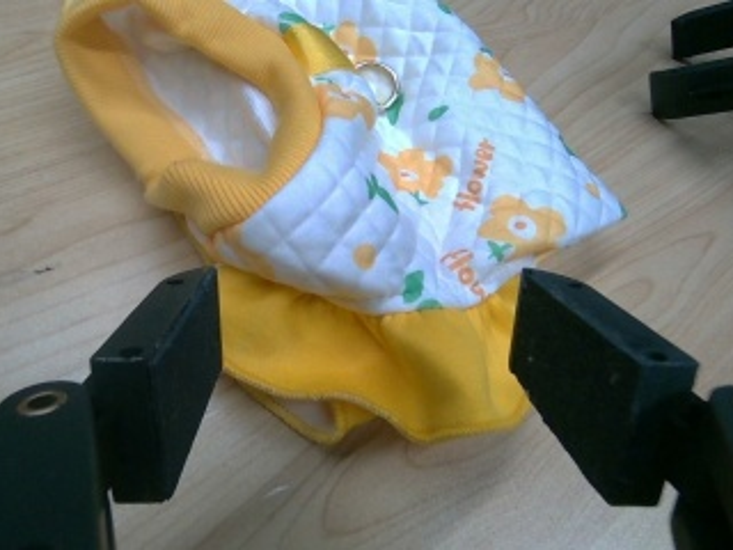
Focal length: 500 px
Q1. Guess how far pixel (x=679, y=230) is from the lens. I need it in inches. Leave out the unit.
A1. 8.8

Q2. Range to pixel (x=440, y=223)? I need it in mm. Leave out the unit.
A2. 169

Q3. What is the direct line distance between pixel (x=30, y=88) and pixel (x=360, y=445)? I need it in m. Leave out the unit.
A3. 0.181

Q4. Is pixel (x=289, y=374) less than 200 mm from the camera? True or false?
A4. True

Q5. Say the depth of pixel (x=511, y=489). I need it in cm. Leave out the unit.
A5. 14.6

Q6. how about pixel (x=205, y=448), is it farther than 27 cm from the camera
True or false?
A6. False

